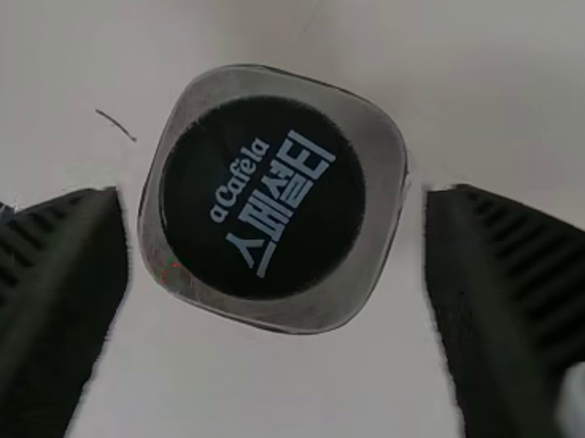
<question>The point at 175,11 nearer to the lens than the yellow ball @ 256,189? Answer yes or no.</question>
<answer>Not in this picture</answer>
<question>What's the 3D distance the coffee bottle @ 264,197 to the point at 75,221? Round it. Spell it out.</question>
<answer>Three centimetres</answer>
